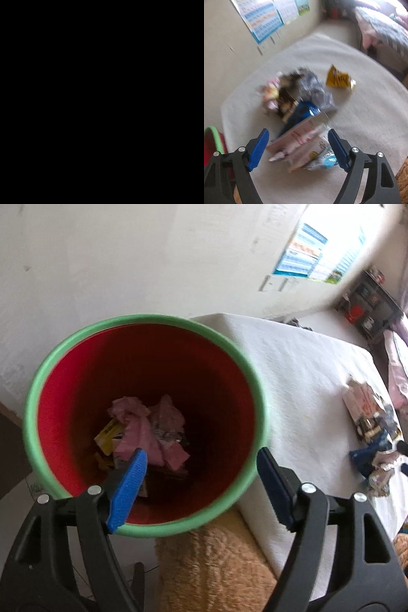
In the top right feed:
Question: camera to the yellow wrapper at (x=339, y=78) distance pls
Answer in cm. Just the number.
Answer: 20.0

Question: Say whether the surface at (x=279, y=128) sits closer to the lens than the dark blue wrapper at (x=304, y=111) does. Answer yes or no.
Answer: No.

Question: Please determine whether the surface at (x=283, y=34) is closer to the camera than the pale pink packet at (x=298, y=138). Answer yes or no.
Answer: No.

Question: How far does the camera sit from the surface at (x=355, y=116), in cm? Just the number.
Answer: 18.7

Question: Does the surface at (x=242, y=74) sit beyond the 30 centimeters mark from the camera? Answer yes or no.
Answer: Yes.

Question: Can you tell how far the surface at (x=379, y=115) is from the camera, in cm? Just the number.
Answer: 17.3

